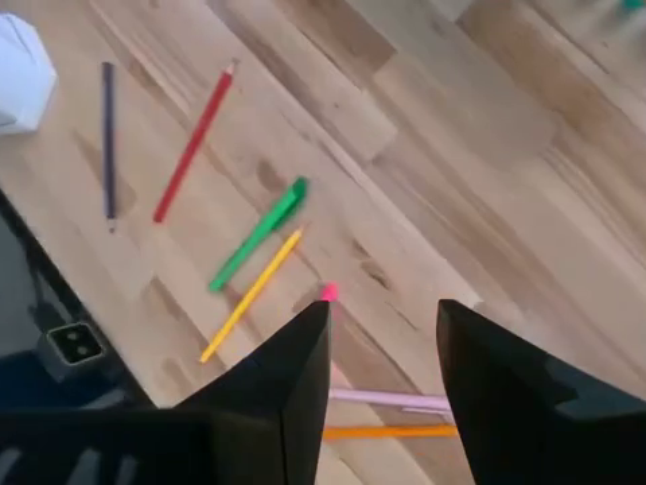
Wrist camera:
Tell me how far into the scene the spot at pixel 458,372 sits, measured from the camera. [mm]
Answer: 89 millimeters
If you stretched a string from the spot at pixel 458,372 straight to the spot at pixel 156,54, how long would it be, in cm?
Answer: 44.8 centimeters
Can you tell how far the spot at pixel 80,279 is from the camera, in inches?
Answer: 18.8 inches
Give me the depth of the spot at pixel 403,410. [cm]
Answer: 36.1 centimeters
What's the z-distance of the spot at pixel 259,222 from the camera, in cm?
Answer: 39.8 centimeters
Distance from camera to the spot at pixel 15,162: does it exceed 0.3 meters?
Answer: Yes
